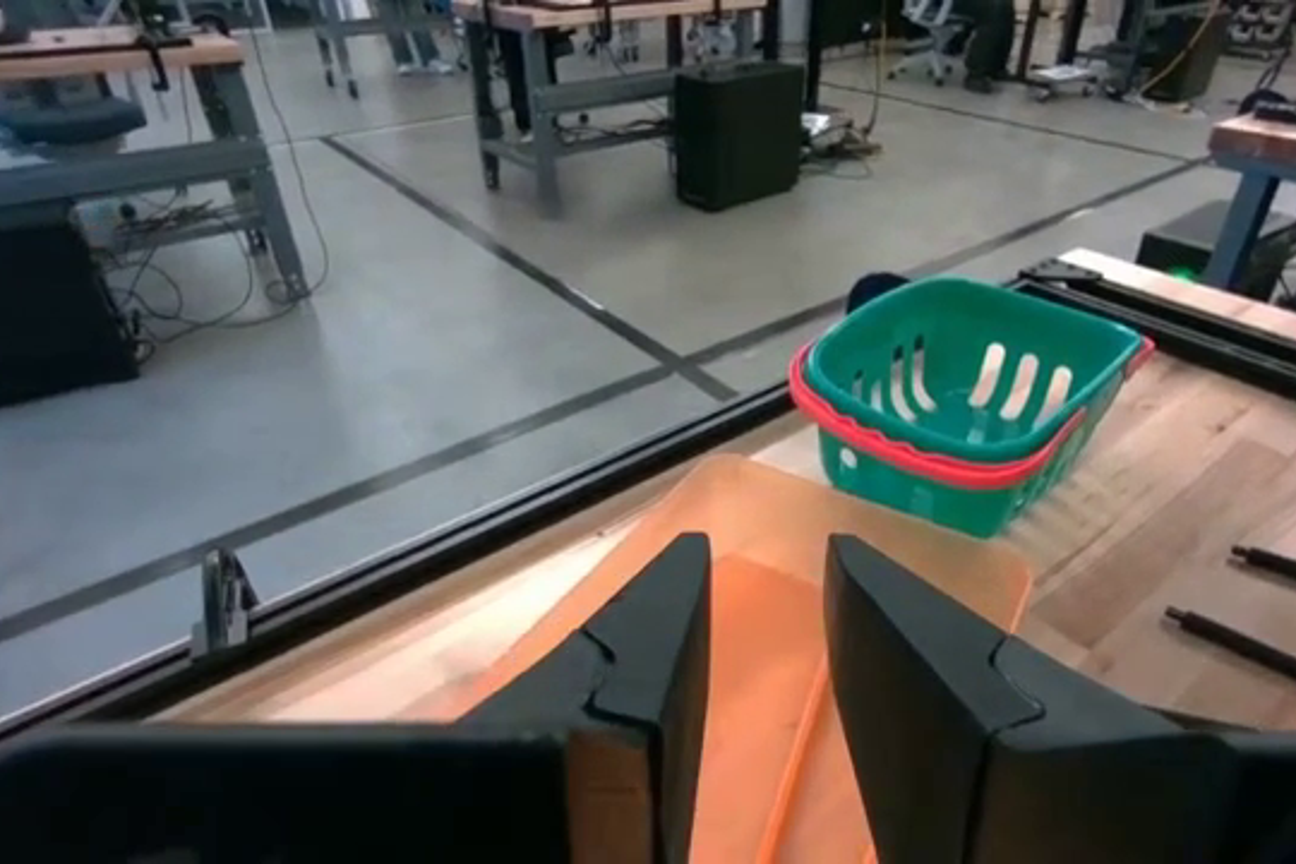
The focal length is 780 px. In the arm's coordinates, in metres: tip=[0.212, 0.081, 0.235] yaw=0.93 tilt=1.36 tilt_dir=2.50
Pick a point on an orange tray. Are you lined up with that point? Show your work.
Orange tray: at (781, 807)
Spot straight below the gripper: below the picture
Error right in the picture ≈ 0.025 m
Error up in the picture ≈ 0.119 m
Picture right, in the arm's axes = (cos(yaw), sin(yaw)) = (cos(0.93), sin(0.93)) = (0.598, 0.802)
Picture up, in the arm's axes = (-sin(yaw), cos(yaw)) = (-0.802, 0.598)
Move = error right · picture right + error up · picture up = 0.025 · (0.598, 0.802) + 0.119 · (-0.802, 0.598) = (-0.080, 0.091) m
Target = tip + move = (0.212, 0.081) + (-0.080, 0.091) = (0.132, 0.172) m
Distance to move = √((-0.080)² + 0.091²) = 0.121 m
Lined up (within 0.02 m)? 0.121 ≥ 0.02, so no
